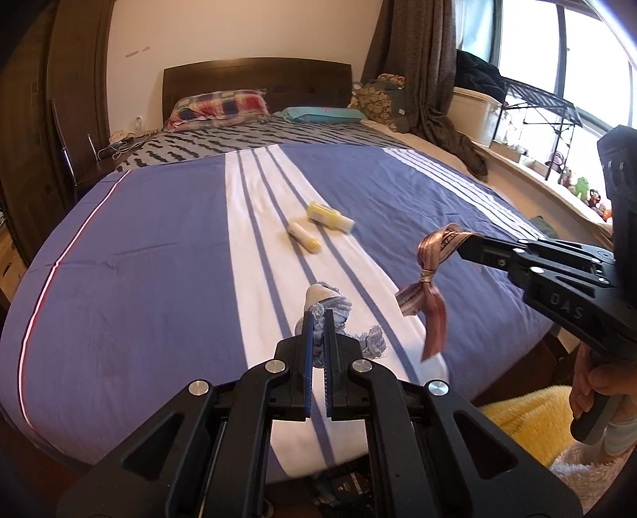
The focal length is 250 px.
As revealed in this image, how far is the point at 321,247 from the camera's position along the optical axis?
37.7 centimetres

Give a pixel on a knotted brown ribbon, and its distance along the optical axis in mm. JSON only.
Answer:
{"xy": [428, 279], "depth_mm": 167}

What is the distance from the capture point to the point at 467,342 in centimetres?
25.1

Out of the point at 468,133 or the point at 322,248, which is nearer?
the point at 322,248

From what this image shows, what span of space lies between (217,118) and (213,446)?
5.163 feet

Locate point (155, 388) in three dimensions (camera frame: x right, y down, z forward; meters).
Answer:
(-0.166, 0.133, 0.181)

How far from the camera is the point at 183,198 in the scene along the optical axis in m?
0.492

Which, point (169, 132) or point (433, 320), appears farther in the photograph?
point (169, 132)

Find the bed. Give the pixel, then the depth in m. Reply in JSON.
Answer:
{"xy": [139, 259], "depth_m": 0.323}

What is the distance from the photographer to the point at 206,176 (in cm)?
59.8

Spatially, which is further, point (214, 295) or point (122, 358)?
point (214, 295)

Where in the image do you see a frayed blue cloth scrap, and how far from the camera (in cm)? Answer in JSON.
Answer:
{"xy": [325, 305], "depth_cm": 13.3}

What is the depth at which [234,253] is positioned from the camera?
0.353 metres

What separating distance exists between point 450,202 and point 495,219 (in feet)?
0.481

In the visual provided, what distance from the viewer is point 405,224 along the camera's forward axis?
0.448m

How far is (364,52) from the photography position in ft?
4.976

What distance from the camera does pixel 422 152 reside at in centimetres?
110.6

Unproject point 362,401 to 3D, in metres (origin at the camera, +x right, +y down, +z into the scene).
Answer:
(0.014, 0.046, 0.068)

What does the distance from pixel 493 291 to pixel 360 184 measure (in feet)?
1.331

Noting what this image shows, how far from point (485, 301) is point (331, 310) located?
29.7 centimetres
